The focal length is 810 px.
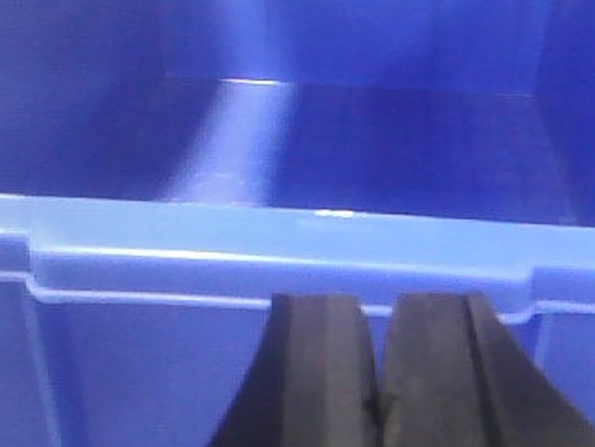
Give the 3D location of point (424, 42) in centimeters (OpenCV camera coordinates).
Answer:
(10.2, -14.6, 64.4)

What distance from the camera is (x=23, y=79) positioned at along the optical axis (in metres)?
0.428

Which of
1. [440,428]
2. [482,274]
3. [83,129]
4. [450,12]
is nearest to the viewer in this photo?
[440,428]

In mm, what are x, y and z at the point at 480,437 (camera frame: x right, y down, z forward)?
(18, 21, 83)

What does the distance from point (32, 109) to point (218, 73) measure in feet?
0.834

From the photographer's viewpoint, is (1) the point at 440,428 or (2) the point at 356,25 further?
(2) the point at 356,25

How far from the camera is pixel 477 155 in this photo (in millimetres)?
575

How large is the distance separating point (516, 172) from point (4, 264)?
16.08 inches

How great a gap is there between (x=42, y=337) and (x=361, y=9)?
46.9cm

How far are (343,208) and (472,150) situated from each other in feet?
0.408

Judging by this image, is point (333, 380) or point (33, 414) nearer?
point (333, 380)

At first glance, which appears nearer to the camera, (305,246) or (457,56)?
(305,246)

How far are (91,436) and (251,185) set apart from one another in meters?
0.297

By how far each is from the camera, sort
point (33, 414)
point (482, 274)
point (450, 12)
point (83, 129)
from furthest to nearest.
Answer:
point (450, 12), point (83, 129), point (33, 414), point (482, 274)

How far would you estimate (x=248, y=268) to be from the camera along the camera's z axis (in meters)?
0.205

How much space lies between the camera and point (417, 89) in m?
0.663

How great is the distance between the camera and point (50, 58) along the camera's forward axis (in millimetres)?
460

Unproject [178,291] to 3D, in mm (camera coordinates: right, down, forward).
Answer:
(-29, 16, 211)

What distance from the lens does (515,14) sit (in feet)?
2.053

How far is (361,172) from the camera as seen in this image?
555mm

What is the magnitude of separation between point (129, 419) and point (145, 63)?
419 millimetres

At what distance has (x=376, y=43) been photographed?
64.9 cm

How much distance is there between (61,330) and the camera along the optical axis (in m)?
0.229
